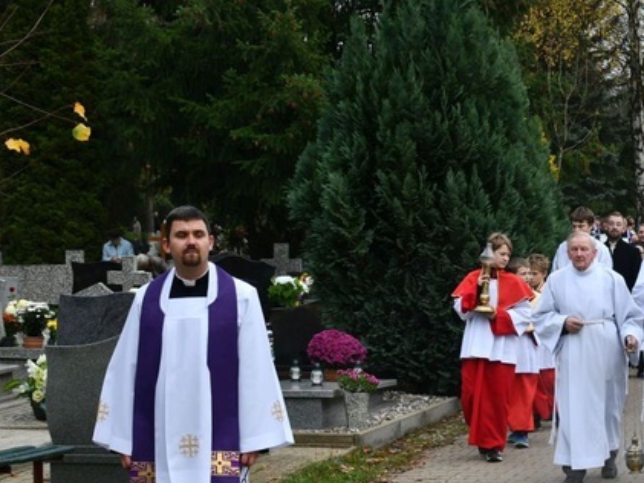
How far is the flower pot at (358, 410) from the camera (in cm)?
1412.5
